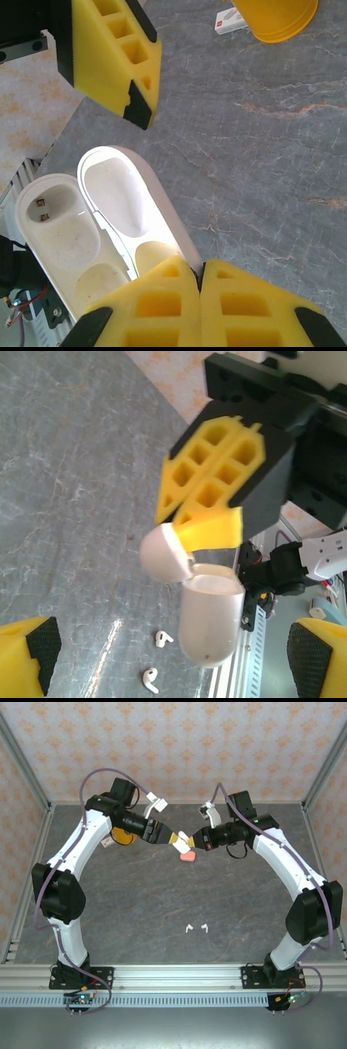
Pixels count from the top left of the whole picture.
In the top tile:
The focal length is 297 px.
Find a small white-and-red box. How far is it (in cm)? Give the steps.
Pixel: (228, 21)
Edge pixels: (226, 9), (232, 31)
Apparent size = √((232 − 226)² + (31 − 9)²) = 23 px
True size ≈ 3.5 cm
Depth = focal length × true size / apparent size = 297 × 3.5 / 23 = 45.2 cm
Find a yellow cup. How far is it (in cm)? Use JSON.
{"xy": [275, 10], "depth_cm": 34.4}
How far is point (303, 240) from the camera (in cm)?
30.4
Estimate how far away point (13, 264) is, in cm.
46.5
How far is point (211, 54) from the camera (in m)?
0.457
